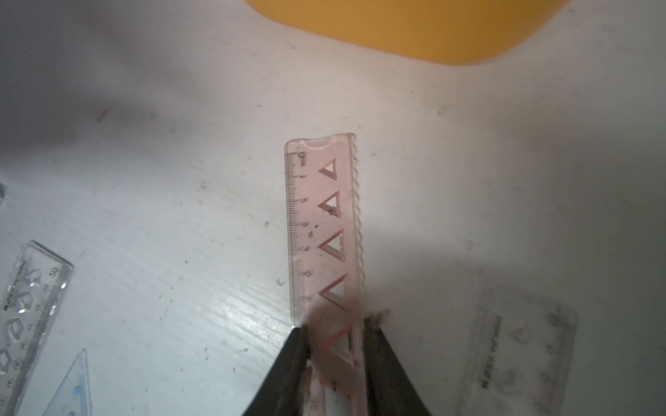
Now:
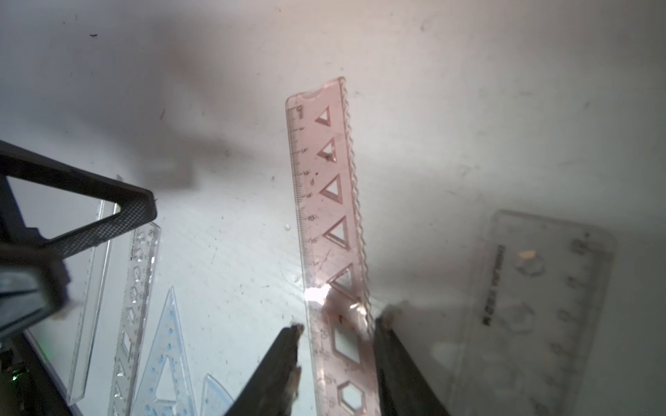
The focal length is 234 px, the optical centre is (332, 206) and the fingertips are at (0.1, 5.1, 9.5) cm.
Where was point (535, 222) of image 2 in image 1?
[523, 296]
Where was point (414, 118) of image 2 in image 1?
[425, 190]
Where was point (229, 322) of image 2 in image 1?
[181, 396]
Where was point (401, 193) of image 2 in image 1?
[409, 258]
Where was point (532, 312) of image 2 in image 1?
[521, 375]
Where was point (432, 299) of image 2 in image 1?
[438, 364]
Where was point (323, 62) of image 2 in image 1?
[339, 115]
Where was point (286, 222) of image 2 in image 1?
[279, 276]
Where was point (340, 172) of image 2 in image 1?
[344, 227]
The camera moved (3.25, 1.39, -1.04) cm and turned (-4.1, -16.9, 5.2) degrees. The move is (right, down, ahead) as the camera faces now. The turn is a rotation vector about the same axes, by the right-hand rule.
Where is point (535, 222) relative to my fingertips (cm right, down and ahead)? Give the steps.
Match in image 1: (523, 296)
Lens distortion: small
With the camera's turn undone = (523, 296) rotated by (4.1, 16.9, -5.2) degrees = (682, 280)
Shift in x = 682 - 535 = 147 px
Pixels from centre = 682 - 332 = 350 px
Depth = (focal length * move right - pixels from centre * move ahead) / shift = (234 * 3.25 - 350 * (-1.04)) / 147 = (760.5 - (-364)) / 147 = 1124.5 / 147 = 7.6 cm
Right of the camera = (x - centre x) * depth / focal length = (535 - 332) * 7.6 / 234 = 6.6 cm
Down from the camera = (y - centre y) * depth / focal length = (222 - 206) * 7.6 / 234 = 0.5 cm
From the fingertips = (right, down, depth) - fingertips = (6.6, 0.5, 7.6) - (0.1, 5.1, 9.5) = (6.5, -4.6, -1.9) cm
Between the fingers? no
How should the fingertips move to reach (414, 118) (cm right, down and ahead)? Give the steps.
Match in image 1: (425, 190)
Lens distortion: small
With the camera's turn undone = (425, 190) rotated by (4.1, 16.9, -5.2) degrees = (517, 155)
Shift in x = 517 - 414 = 103 px
Pixels from centre = 517 - 332 = 185 px
Depth = (focal length * move right - pixels from centre * move ahead) / shift = (234 * 3.25 - 185 * (-1.04)) / 103 = (760.5 - (-192.4)) / 103 = 952.9 / 103 = 9.3 cm
Right of the camera ≈ 3.2 cm
Down from the camera ≈ -3.2 cm
From the fingertips = (right, down, depth) - fingertips = (3.2, -3.2, 9.3) - (0.1, 5.1, 9.5) = (3.1, -8.3, -0.2) cm
Between the fingers? no
